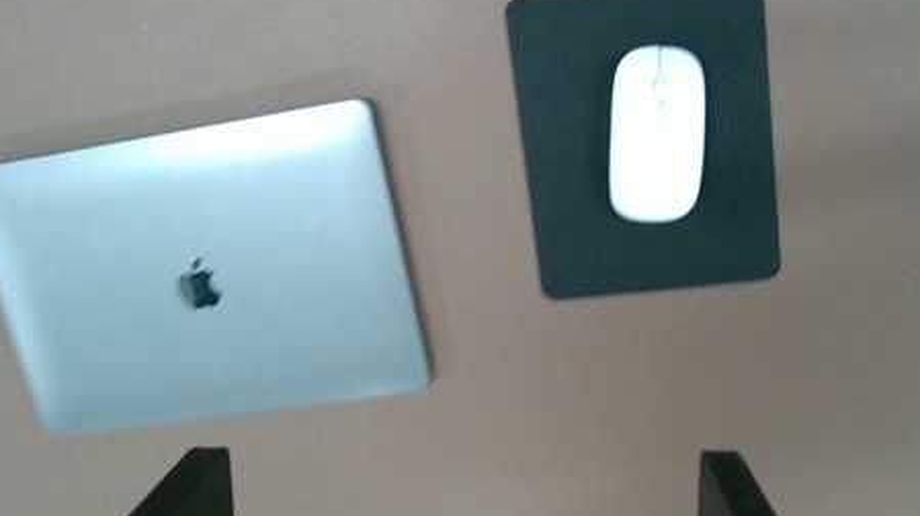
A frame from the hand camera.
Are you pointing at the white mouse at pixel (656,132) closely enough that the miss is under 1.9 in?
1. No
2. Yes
1
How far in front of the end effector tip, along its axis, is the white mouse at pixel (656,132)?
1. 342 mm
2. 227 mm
1
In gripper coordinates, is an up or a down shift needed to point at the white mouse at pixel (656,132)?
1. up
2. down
1
